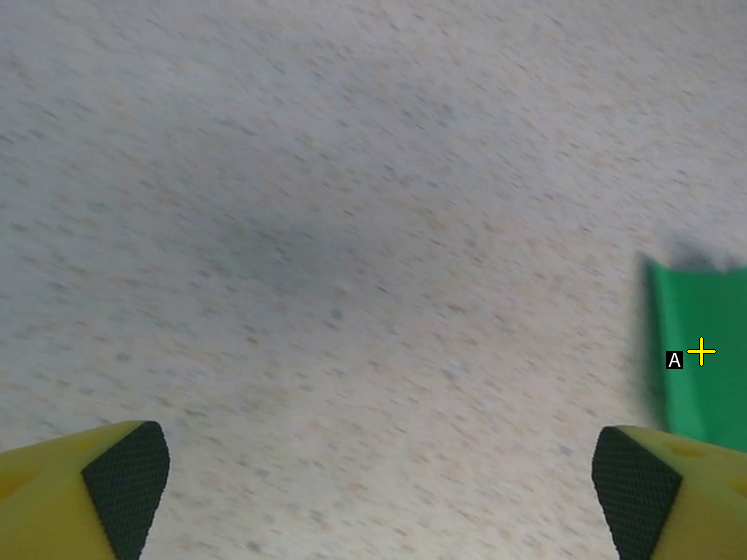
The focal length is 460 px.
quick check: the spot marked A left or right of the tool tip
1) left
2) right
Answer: 2
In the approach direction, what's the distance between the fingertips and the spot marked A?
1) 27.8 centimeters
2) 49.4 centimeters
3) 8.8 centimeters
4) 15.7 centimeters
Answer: 4
